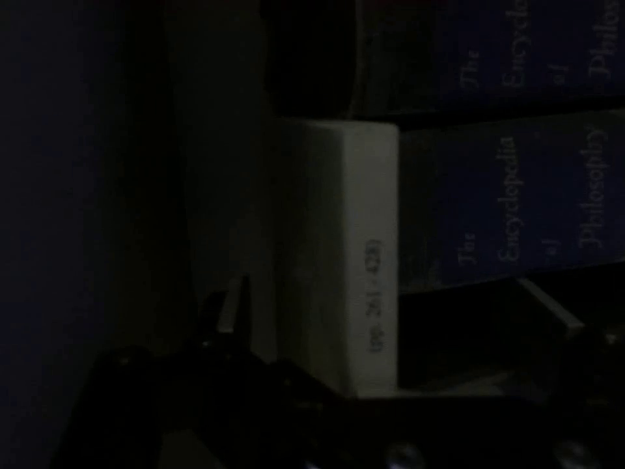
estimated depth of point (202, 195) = 35.1 cm
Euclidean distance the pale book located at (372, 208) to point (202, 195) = 25.6 cm
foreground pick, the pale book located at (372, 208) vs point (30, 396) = Point (30, 396)
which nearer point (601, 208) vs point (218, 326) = Point (218, 326)
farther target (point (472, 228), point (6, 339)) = Point (472, 228)
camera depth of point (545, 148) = 15.1 cm
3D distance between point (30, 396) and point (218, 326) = 5.1 cm
